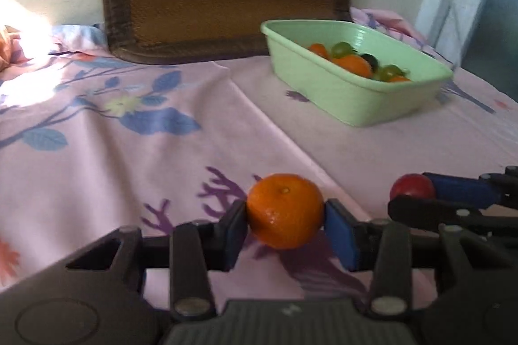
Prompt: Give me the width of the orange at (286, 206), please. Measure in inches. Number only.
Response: 1.3

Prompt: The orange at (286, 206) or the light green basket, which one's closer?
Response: orange

